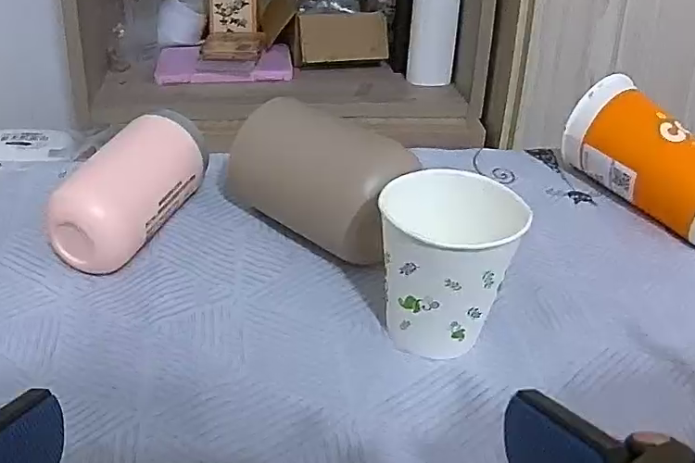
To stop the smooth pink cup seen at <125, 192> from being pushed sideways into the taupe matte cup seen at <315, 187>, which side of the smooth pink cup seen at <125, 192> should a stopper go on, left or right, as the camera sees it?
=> right
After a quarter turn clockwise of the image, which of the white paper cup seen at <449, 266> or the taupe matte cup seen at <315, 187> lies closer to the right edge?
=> the taupe matte cup
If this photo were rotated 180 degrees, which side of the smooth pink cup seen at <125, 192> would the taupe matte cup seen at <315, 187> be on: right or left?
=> left
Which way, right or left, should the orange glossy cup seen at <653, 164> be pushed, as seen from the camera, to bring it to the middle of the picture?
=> left
